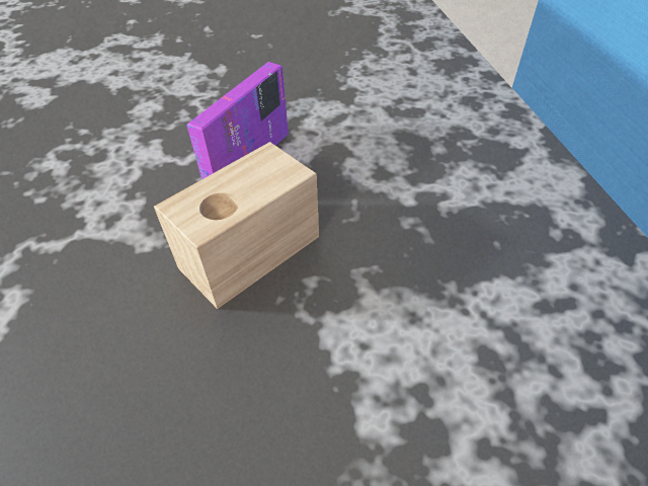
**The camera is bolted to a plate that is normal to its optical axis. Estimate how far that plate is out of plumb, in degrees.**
roughly 49 degrees

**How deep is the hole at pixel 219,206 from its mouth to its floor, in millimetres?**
roughly 10 mm

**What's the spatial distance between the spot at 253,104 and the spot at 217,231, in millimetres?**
roughly 108 mm

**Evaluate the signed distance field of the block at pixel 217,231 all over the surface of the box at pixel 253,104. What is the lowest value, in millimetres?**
roughly 28 mm

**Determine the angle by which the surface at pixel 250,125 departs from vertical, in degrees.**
roughly 0 degrees

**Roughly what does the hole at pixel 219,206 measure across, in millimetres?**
roughly 18 mm

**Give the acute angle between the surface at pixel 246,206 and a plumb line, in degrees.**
roughly 90 degrees

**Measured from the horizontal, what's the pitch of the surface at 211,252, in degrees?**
roughly 90 degrees

